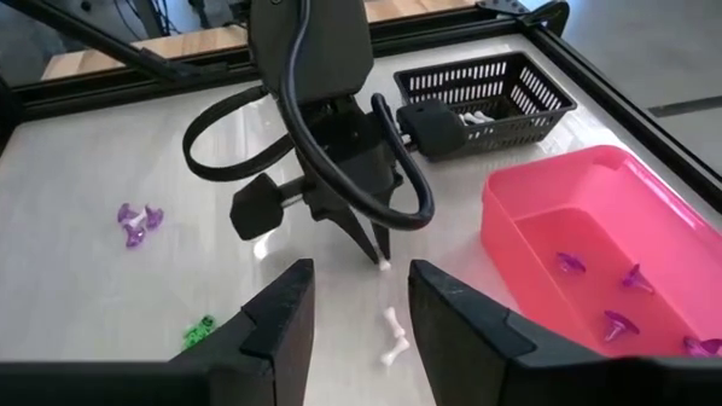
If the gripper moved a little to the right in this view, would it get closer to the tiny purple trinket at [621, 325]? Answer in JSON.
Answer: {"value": "yes"}
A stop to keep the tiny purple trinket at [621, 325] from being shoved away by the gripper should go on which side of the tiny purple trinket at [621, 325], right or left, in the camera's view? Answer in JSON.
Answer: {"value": "right"}
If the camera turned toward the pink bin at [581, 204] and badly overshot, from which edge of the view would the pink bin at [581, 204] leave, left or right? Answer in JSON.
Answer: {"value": "left"}
